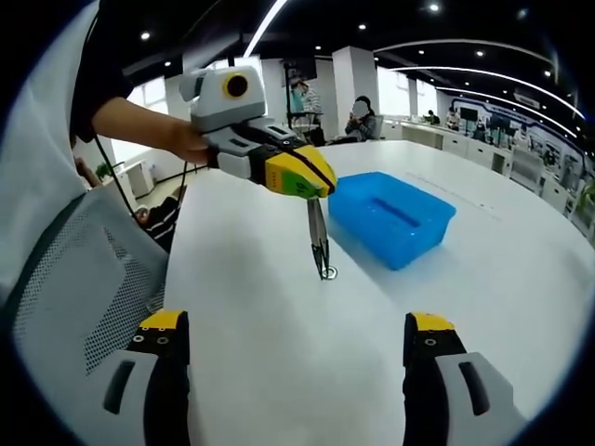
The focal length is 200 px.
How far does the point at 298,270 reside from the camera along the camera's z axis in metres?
0.214

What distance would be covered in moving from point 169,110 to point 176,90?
0.467 meters

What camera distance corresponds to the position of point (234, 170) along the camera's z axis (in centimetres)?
15.2

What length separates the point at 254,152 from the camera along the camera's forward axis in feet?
0.465

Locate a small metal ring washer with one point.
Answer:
(327,273)

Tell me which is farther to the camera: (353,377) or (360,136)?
(360,136)

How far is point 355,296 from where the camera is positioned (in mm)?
176

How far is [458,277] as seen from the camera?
0.551 ft

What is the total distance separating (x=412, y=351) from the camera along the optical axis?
0.212 ft

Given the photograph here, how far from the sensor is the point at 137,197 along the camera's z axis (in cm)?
297.3

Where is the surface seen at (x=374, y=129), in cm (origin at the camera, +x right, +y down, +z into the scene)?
(89.9, -115.7, 200.4)

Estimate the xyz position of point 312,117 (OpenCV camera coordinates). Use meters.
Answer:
(0.170, -1.285, 2.048)

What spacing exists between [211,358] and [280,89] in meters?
4.774

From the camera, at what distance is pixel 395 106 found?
4.202m

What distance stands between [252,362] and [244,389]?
0.025 m

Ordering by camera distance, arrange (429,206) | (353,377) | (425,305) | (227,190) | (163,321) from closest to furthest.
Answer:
(163,321), (353,377), (425,305), (429,206), (227,190)

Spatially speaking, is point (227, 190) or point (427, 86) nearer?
point (227, 190)

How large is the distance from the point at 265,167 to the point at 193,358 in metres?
0.173
